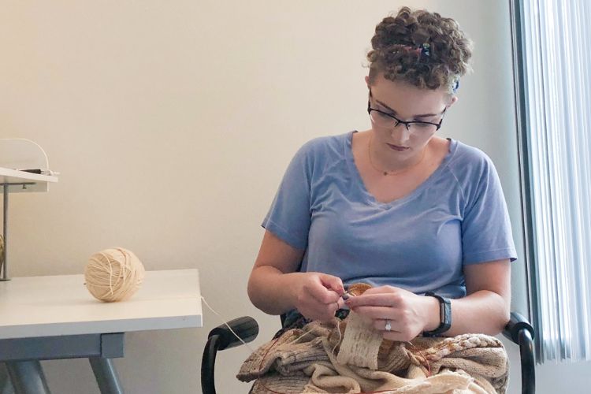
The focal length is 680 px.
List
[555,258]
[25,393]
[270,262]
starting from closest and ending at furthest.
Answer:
[25,393] → [270,262] → [555,258]

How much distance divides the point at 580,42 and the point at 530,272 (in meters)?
0.60

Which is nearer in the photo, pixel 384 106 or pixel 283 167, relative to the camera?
pixel 384 106

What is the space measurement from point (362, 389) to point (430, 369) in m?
0.11

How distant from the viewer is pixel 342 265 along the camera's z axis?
52.0 inches

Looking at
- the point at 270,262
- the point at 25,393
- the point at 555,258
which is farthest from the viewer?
the point at 555,258

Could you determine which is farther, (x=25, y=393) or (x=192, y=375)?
(x=192, y=375)

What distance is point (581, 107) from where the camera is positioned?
63.6 inches

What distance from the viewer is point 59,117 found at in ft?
5.91

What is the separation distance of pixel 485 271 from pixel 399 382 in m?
0.39

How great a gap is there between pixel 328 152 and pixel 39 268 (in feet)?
2.89

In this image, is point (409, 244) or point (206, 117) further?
point (206, 117)

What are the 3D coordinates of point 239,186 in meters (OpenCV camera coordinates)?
(-0.15, -0.03, 1.85)

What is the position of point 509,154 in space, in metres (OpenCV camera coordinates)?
(0.60, -0.12, 1.89)

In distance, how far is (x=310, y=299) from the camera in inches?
45.6

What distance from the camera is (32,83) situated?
5.88 ft

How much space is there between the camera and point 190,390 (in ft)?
6.05

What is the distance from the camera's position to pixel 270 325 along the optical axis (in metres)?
1.87

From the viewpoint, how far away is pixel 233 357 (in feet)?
6.10

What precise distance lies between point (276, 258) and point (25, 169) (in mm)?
707

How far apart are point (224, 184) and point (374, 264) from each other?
2.18ft

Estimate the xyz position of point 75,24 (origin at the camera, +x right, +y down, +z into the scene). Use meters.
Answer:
(-0.58, -0.46, 1.80)

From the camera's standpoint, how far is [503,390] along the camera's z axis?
114 centimetres
